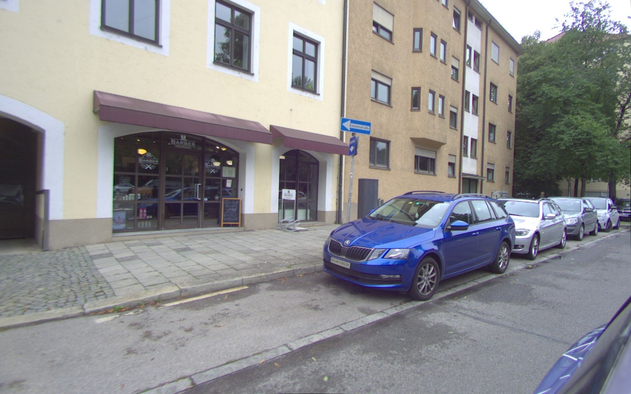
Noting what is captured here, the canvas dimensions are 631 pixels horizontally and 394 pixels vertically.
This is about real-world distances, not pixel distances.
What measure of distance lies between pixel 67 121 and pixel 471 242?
325 inches

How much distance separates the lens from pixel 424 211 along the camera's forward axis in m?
6.58

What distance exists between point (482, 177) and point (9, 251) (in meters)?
22.9

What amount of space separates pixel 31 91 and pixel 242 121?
180 inches

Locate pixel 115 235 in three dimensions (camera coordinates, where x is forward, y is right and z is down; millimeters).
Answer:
(7505, -4502, 930)

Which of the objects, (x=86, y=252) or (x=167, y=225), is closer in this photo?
(x=86, y=252)

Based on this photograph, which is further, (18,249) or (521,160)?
(521,160)

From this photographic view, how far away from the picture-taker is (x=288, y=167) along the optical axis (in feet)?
46.0

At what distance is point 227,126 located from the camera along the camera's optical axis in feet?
27.7

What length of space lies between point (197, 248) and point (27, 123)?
428 cm

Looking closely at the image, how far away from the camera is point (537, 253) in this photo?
7.75 meters

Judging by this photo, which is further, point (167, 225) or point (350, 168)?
point (350, 168)

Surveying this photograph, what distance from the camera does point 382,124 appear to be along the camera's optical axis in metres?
14.3

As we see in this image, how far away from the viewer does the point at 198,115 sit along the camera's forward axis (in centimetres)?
833

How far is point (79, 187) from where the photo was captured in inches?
278

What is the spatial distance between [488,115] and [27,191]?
24.7 metres

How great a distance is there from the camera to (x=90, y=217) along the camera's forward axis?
7.20 m

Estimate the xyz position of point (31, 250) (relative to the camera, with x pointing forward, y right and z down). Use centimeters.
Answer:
(664, -569, 113)

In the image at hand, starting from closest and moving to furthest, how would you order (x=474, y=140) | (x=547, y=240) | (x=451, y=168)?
(x=547, y=240) → (x=451, y=168) → (x=474, y=140)

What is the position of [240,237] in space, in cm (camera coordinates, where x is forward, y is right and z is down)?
(844, -183, 111)

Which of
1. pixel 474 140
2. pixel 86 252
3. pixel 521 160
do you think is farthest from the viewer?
pixel 521 160

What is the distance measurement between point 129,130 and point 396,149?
1112cm

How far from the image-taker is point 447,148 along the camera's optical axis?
60.6ft
